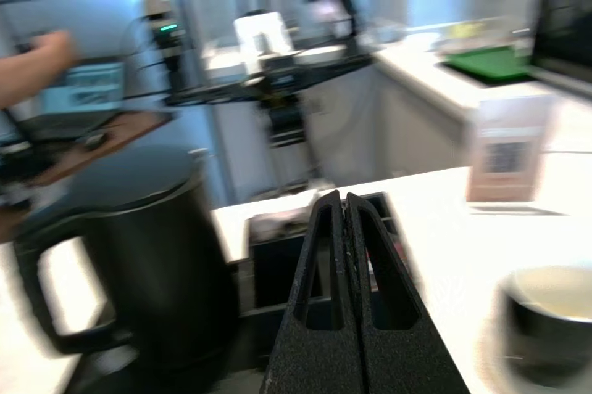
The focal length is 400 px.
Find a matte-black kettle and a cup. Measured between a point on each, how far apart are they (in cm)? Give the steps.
Matte-black kettle: at (133, 208), depth ≈ 32.1 cm
Cup: at (570, 301), depth ≈ 34.5 cm
Difference across the image ≈ 37.5 cm
Depth difference = 34.5 − 32.1 = 2.4 cm
Straight-line distance = √(difference across the image² + depth difference²) = √(37.5² + 2.4²) = 37.6 cm
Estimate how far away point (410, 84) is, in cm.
123.0
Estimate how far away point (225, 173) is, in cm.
173.8
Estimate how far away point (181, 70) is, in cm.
131.4
